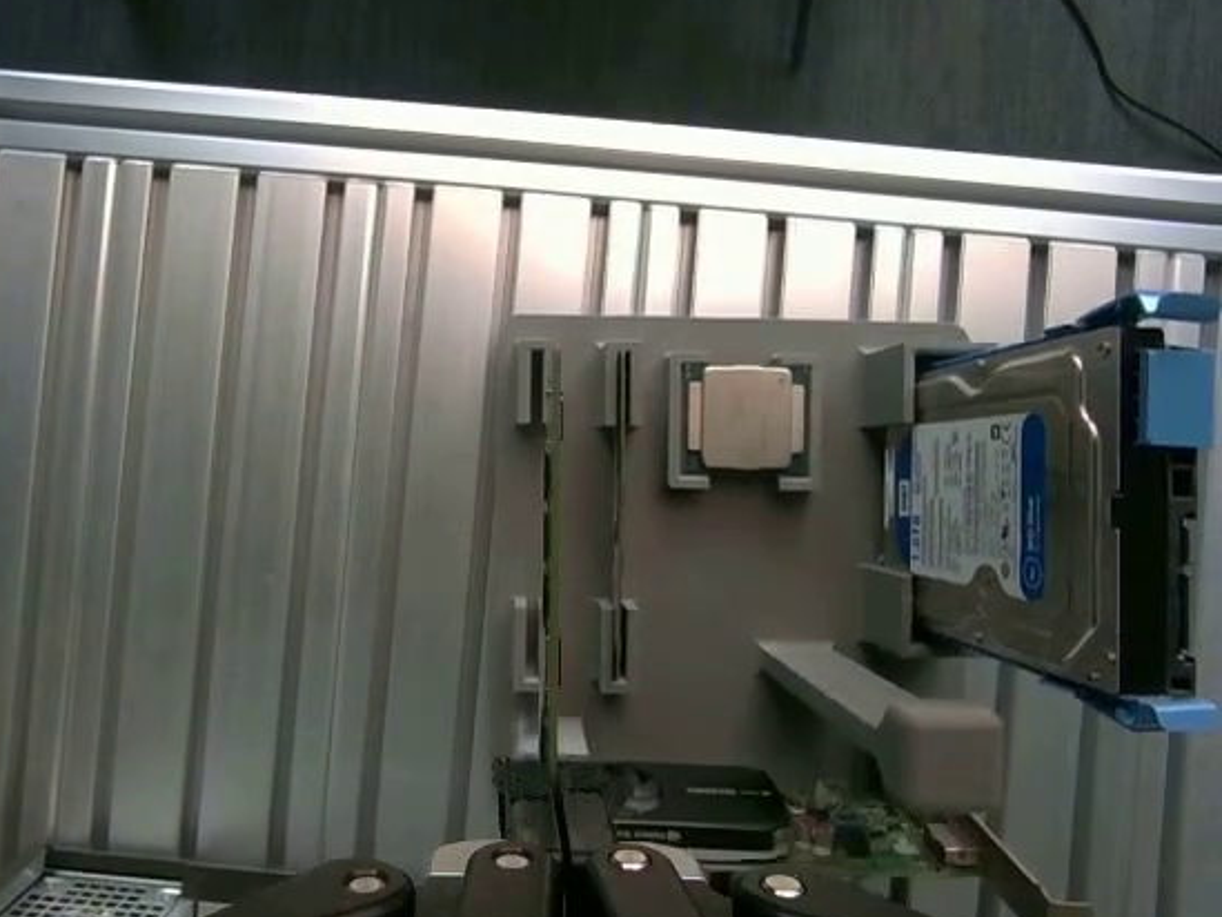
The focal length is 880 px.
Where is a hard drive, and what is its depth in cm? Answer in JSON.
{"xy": [1040, 477], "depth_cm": 26.6}
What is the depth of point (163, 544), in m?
0.388
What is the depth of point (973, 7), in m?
1.304
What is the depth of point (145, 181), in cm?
39.2
